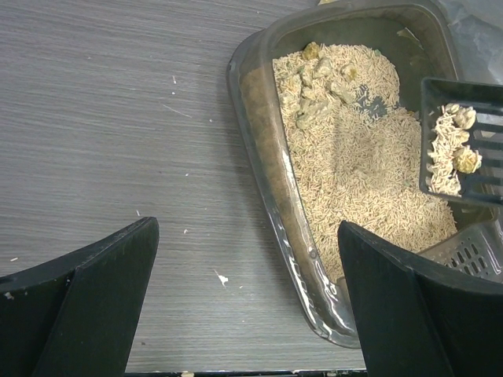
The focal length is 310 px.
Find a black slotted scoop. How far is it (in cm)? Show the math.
Position in the image: (477, 181)
Opposite edges: (461, 201), (463, 82)
Span in pixels = sqrt((463 - 461)^2 + (201 - 82)^2) = 119 px
Real span: about 9.5 cm
Distance = focal length * real span / span in pixels = 310 * 9.5 / 119 = 24.7 cm
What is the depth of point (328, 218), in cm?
36.3
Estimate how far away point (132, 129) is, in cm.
35.4
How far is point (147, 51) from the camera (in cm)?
37.0
